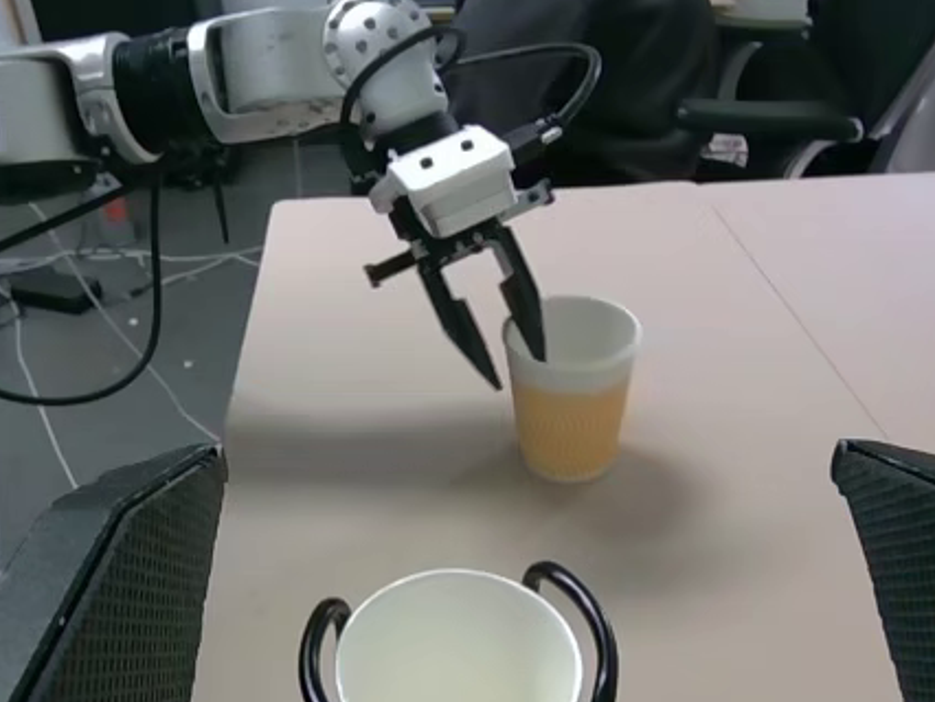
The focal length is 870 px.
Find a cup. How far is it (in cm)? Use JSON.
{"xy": [569, 395], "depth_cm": 44.3}
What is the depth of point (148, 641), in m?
0.08
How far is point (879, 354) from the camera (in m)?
0.55
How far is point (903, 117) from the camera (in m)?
1.13
